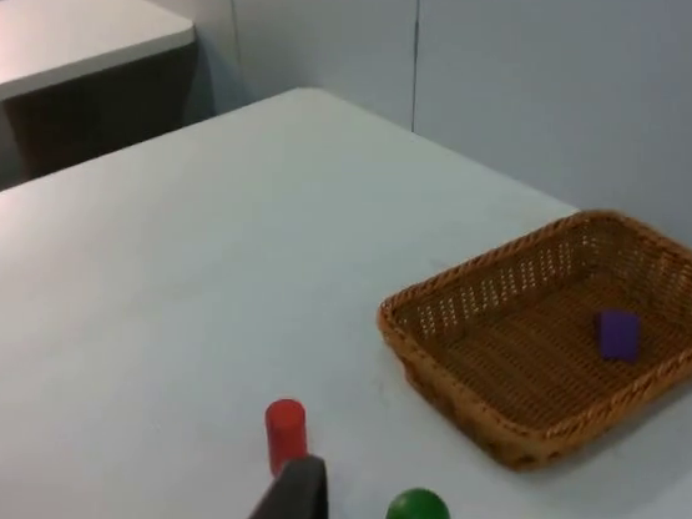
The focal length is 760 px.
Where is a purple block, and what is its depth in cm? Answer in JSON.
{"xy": [617, 326], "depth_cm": 67.0}
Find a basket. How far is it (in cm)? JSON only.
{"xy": [493, 338], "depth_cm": 69.1}
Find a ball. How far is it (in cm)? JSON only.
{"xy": [418, 515], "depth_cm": 50.2}
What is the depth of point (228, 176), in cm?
93.7
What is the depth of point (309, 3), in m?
1.060
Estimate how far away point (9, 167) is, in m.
1.376
